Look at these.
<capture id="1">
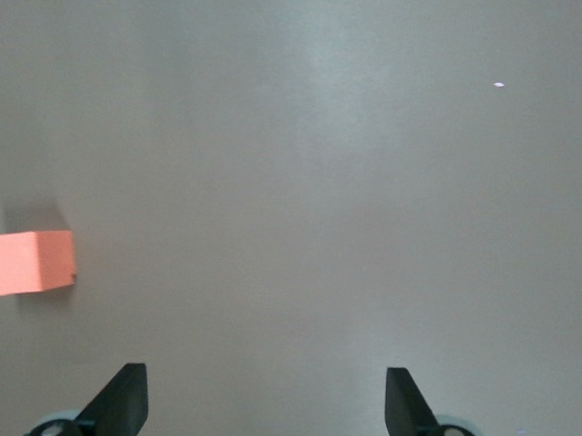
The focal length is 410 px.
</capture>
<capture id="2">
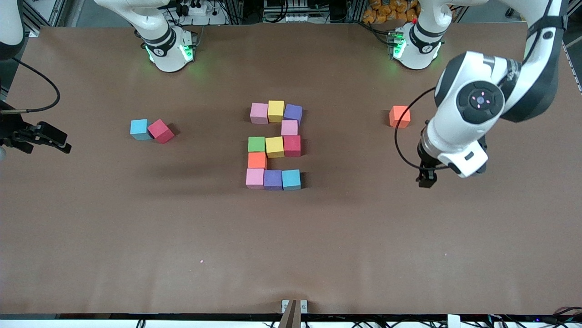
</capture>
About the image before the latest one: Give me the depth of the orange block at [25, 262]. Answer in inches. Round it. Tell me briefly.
About 16 inches.

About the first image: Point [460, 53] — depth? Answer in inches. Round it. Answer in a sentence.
Point [460, 53] sits about 17 inches away.

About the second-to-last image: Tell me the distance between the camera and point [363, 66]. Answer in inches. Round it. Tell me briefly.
Estimated at 17 inches.

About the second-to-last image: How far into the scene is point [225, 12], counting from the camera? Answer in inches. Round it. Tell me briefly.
Roughly 17 inches from the viewpoint.

